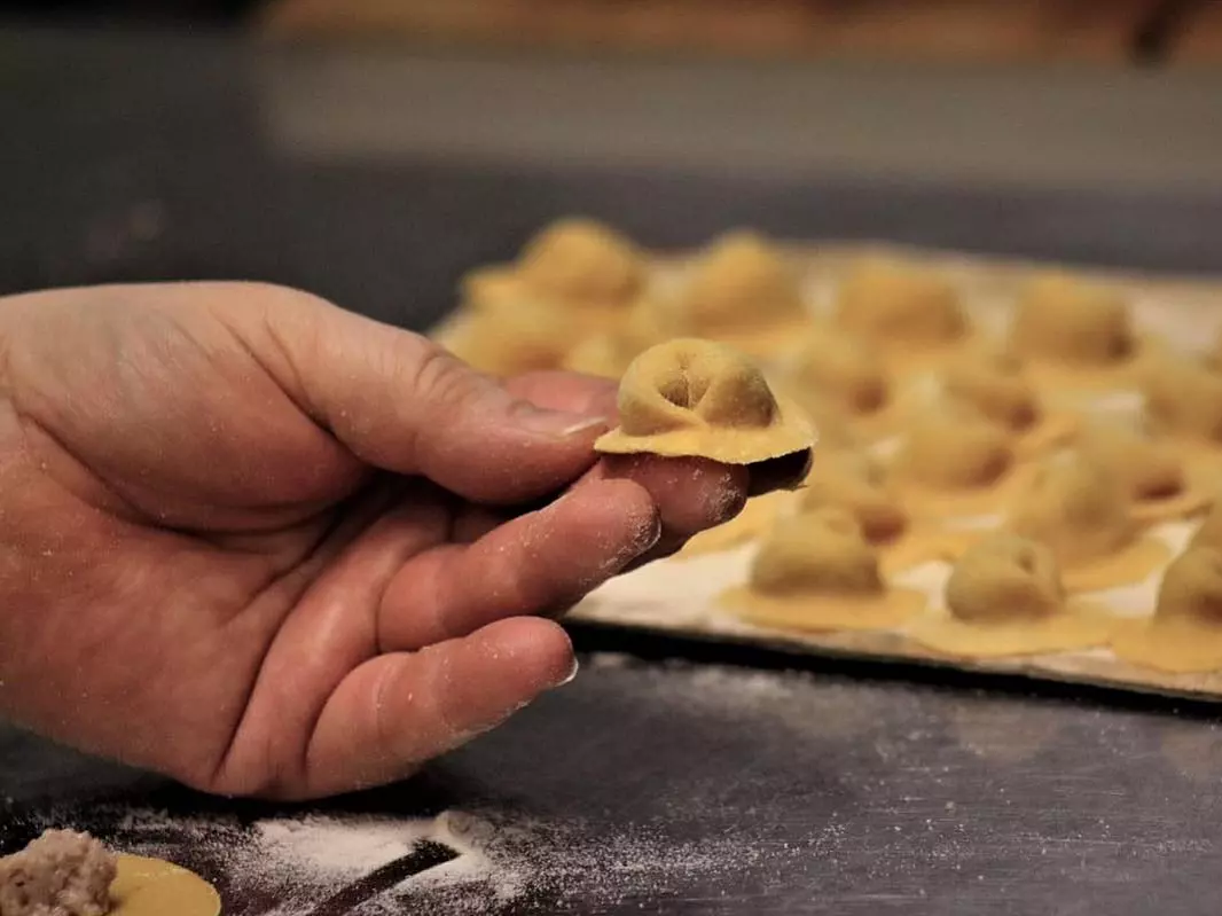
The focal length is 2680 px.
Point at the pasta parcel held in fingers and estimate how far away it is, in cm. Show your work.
Position in the image: (703, 407)
Endpoints: (618, 393), (816, 432)
Size in the image = √((816 − 618)² + (432 − 393)²) = 202 px
True size ≈ 3.4 cm
Depth = focal length × true size ÷ size in the image = 2680 × 3.4 ÷ 202 = 45.1 cm
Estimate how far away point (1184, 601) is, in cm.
52.1
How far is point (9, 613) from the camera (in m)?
0.470
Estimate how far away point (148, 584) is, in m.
0.480
